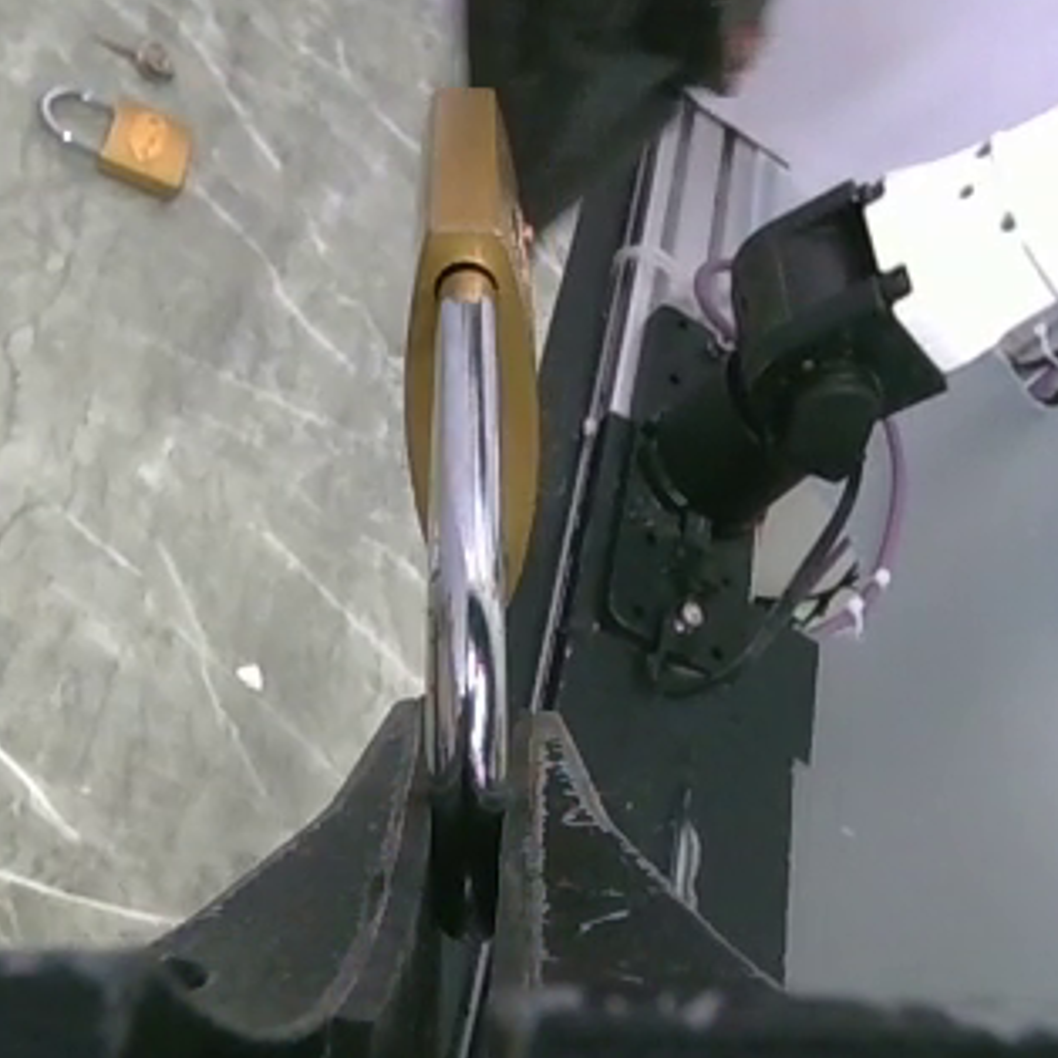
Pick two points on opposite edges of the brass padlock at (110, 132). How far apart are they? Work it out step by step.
Real size ≈ 6.1 cm
Edges: (41, 101), (188, 168)
Size in pixels = √((188 - 41)² + (168 - 101)²) = 162 px
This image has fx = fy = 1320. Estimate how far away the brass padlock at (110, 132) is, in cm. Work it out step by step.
Distance from the camera = focal length · real size / size in pixels = 1320 · 6.1 / 162 = 49.7 cm
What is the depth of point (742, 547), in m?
0.593
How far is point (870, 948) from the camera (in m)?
0.526
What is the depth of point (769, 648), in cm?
57.8
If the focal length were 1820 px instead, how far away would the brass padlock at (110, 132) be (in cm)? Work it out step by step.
Distance from the camera = focal length · real size / size in pixels = 1820 · 6.1 / 162 = 68.5 cm
